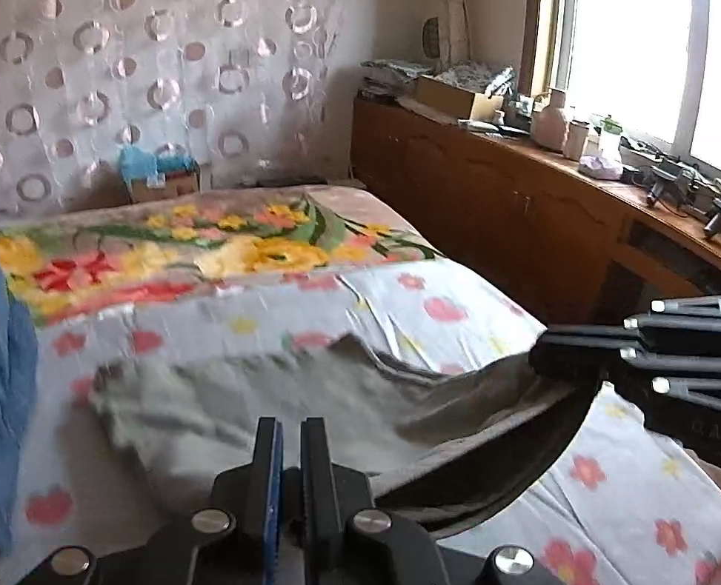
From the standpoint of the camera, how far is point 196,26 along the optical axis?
5.321ft

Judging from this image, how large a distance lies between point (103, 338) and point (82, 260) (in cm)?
80.9

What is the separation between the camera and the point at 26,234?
3.438 ft

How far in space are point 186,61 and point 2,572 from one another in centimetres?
199.6

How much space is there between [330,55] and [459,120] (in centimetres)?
74.4

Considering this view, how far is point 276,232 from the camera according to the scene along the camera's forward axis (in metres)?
1.245

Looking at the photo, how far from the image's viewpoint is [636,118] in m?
1.509

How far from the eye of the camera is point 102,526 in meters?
0.211

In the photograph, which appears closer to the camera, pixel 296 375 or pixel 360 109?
pixel 296 375

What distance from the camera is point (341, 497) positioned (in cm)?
8.7

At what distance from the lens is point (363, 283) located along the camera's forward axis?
501 millimetres

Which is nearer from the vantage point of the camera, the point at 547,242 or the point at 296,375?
the point at 296,375

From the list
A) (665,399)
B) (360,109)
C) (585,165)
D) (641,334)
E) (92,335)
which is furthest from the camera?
(360,109)

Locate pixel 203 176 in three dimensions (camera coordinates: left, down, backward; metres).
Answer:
(0.707, -0.541, -1.955)

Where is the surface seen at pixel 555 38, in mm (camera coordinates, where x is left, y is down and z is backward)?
(-909, -1126, -1678)

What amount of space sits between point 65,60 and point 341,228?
1.356 meters

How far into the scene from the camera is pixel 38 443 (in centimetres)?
25.0

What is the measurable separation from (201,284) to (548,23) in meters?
1.820

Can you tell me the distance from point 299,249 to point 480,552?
0.988 metres

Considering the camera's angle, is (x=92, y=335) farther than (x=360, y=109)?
No

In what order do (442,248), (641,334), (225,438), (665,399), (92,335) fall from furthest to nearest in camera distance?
1. (442,248)
2. (92,335)
3. (225,438)
4. (641,334)
5. (665,399)

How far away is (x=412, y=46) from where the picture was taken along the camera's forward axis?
220.6cm

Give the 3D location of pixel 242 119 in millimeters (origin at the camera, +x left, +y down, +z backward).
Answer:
(517, -799, -1930)
